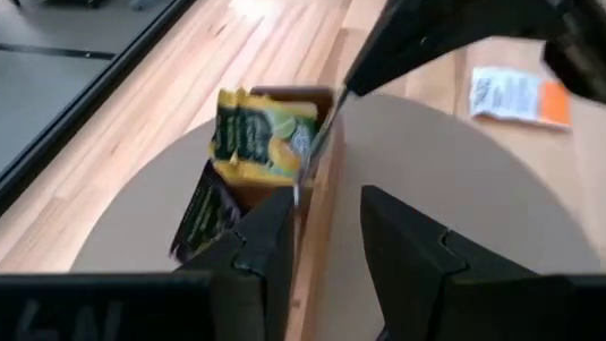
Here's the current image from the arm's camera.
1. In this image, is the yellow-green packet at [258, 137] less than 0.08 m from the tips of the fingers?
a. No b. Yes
a
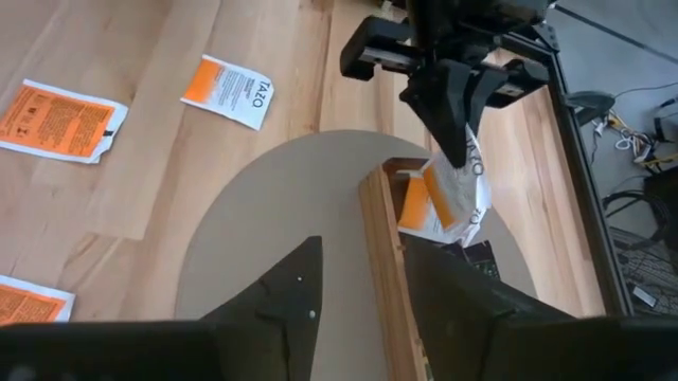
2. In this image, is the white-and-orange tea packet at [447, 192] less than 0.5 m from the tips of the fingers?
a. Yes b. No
a
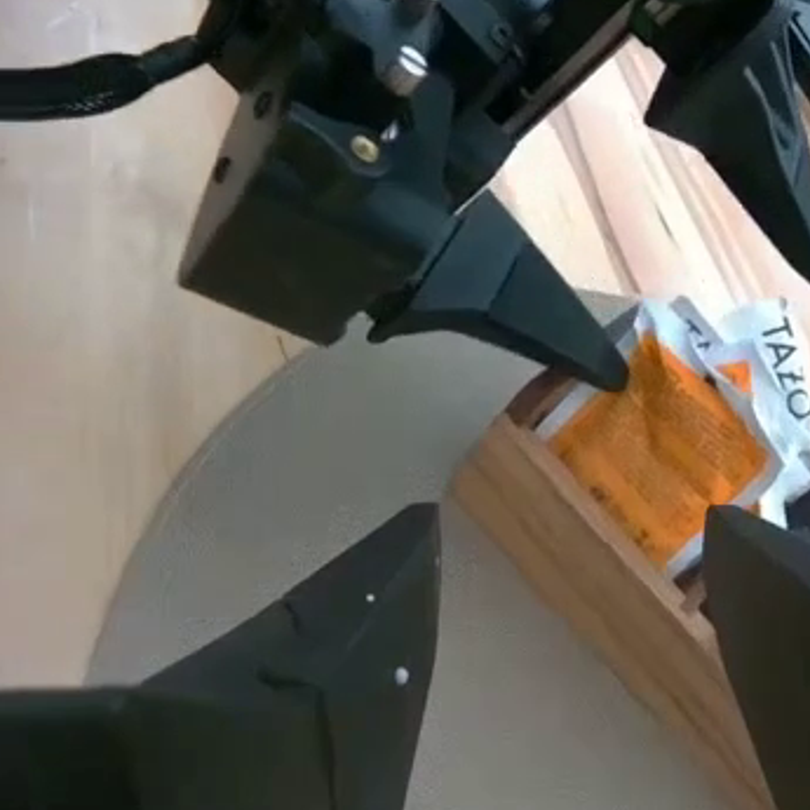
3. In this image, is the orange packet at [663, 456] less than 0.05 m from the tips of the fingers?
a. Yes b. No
b
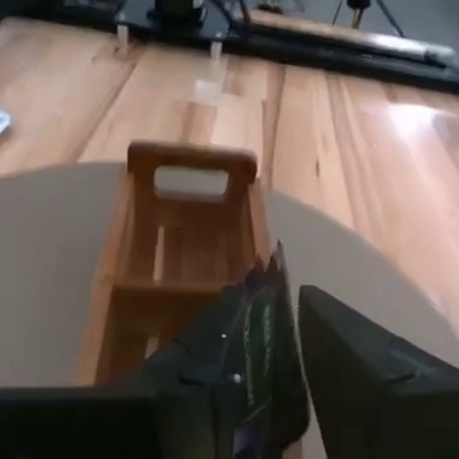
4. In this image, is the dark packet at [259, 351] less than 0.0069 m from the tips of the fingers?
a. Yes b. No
b
